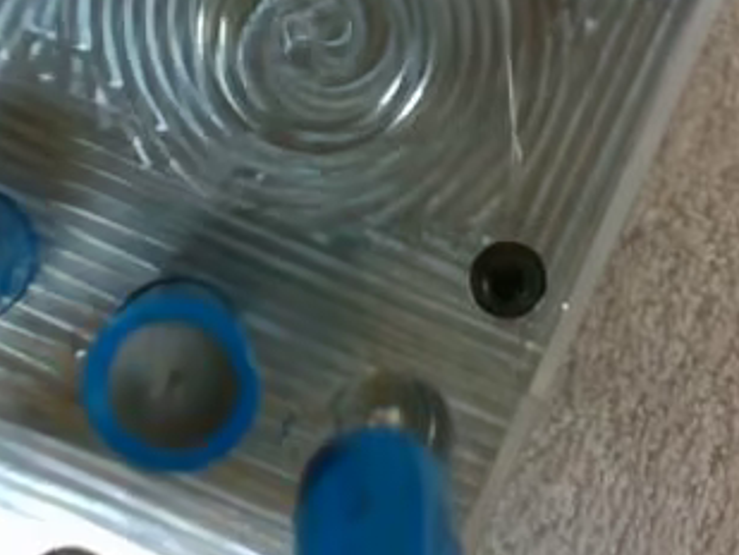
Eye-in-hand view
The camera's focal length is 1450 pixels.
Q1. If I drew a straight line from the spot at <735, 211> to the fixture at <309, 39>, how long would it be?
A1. Approx. 9.7 centimetres.

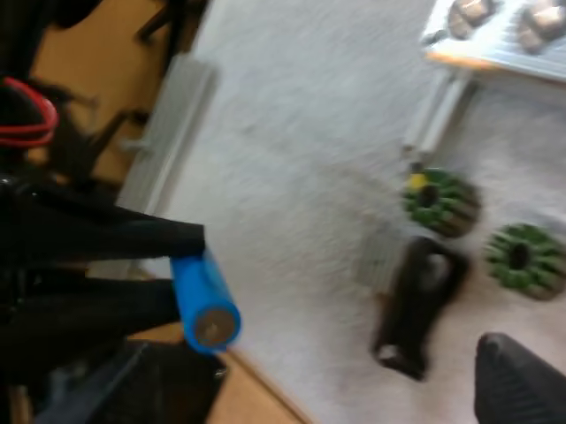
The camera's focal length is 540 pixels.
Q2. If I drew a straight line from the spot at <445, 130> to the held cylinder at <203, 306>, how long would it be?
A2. Approx. 27.1 centimetres.

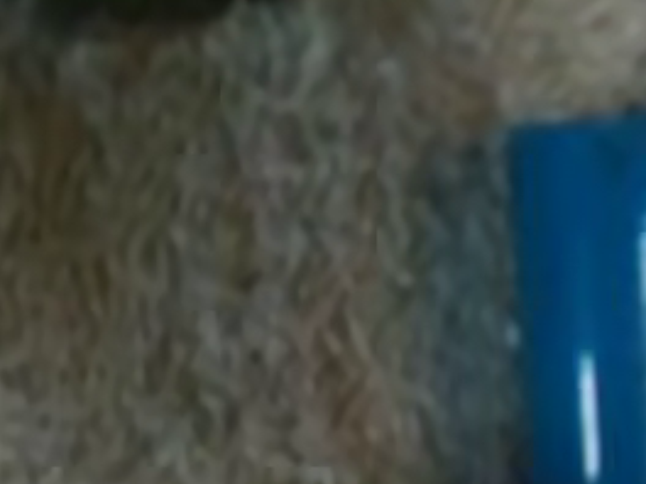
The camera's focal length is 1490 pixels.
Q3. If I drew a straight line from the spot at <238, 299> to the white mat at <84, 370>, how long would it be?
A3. Approx. 1.3 centimetres.

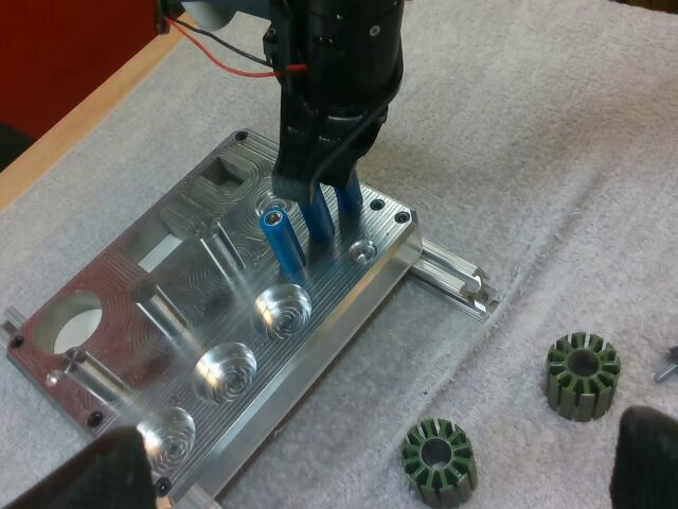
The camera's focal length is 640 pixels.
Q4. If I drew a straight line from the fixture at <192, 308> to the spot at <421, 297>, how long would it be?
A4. Approx. 15.6 centimetres.

